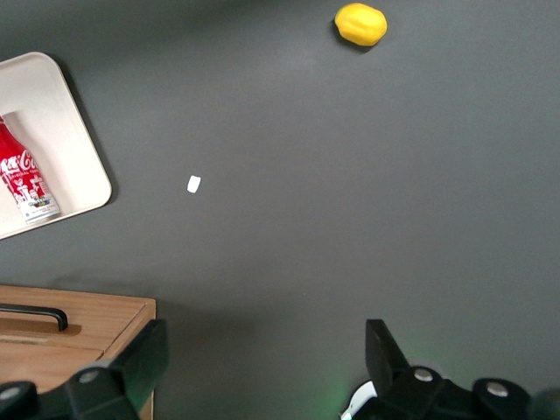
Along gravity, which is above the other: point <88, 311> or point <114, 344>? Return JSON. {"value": "point <114, 344>"}
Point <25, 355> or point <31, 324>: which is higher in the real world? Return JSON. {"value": "point <25, 355>"}
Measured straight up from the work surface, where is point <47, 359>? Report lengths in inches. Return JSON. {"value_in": 7.8}
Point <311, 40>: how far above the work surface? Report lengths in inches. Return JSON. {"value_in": 0.0}
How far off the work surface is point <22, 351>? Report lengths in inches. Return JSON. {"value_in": 7.2}
